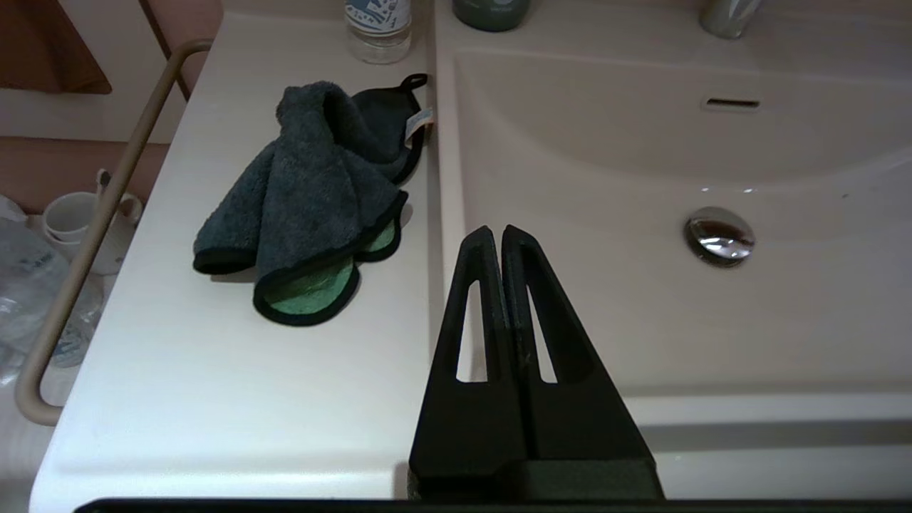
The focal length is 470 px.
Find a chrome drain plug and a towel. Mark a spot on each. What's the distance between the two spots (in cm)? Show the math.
Chrome drain plug: at (720, 239), depth ≈ 45.2 cm
Towel: at (302, 221), depth ≈ 31.4 cm
Offset in the image plane ≈ 36.3 cm
Depth offset = 45.2 - 31.4 = 13.8 cm
Straight-line distance = √(offset in the image plane² + depth offset²) = √(36.3² + 13.8²) = 38.8 cm
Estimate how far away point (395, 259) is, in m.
0.37
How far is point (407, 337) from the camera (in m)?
0.33
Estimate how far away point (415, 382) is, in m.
0.31
